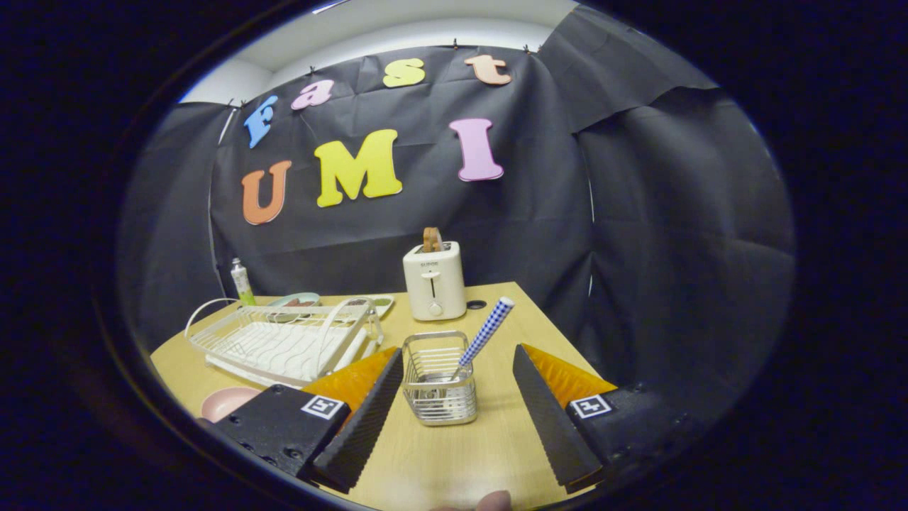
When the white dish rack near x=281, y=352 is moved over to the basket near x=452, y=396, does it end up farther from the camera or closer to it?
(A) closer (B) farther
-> A
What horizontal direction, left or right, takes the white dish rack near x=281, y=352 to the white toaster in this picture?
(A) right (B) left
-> A
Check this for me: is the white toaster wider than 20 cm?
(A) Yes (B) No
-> B
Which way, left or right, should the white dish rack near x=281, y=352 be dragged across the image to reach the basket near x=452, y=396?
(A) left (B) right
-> B
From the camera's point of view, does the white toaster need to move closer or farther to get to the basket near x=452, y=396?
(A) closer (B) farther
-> A
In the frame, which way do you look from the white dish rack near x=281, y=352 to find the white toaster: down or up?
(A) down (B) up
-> B
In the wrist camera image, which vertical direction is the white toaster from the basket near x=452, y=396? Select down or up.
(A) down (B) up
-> B
